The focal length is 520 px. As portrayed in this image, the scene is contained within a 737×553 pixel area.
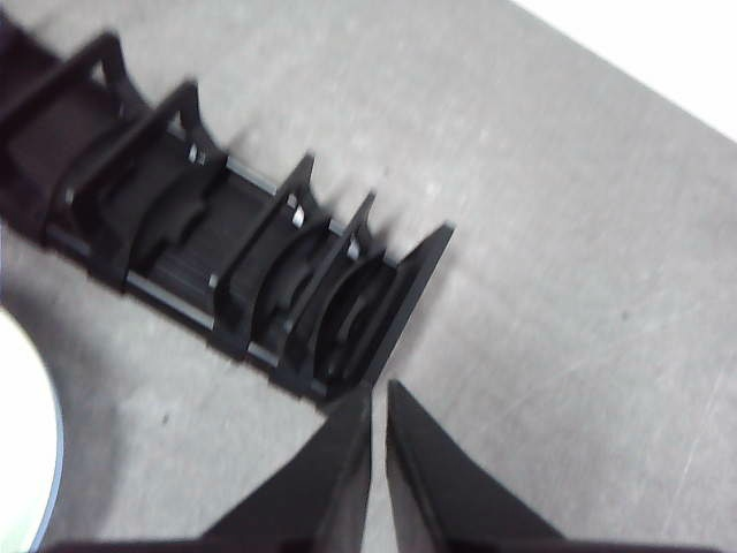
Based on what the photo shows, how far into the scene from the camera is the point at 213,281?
259 millimetres

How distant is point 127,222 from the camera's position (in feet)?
1.027

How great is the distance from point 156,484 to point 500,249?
28.8 cm

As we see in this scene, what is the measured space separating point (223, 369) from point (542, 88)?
403mm

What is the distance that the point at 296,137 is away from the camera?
40.4 cm

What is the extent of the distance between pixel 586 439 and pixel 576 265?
140mm

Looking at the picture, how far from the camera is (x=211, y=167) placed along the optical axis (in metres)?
0.345

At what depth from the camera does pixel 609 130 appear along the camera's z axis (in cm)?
51.4

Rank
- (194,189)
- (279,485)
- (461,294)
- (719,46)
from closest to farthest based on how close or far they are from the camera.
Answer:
(279,485) < (194,189) < (461,294) < (719,46)

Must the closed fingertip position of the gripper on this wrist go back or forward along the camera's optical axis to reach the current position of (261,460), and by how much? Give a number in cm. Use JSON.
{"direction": "forward", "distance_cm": 17.9}

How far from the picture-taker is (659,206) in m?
0.489

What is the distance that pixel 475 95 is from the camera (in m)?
0.482

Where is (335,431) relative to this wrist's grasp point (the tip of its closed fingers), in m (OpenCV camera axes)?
(-0.009, -0.001, -0.028)

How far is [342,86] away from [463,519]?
418mm

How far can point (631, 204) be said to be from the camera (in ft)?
1.575

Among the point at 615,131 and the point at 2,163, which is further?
the point at 615,131

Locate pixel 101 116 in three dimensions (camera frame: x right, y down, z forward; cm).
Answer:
(-16.5, -9.5, 31.3)

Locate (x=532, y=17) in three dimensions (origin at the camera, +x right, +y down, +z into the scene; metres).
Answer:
(0.165, -0.274, 0.557)

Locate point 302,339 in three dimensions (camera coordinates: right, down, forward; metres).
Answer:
(-0.044, 0.038, 0.306)

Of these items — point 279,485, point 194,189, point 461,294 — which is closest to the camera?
point 279,485

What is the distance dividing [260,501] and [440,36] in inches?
19.98

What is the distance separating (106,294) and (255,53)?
23.2cm

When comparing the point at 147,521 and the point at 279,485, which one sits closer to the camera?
the point at 279,485

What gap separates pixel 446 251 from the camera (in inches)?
15.76

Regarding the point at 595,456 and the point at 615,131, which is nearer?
the point at 595,456

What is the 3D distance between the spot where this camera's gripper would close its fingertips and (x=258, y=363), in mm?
202

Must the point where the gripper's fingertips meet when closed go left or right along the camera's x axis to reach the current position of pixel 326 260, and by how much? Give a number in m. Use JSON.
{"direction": "left", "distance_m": 0.029}
